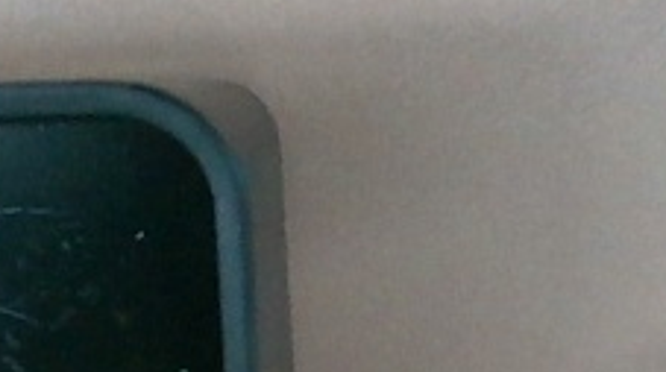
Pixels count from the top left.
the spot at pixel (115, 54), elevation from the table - 0.000 m
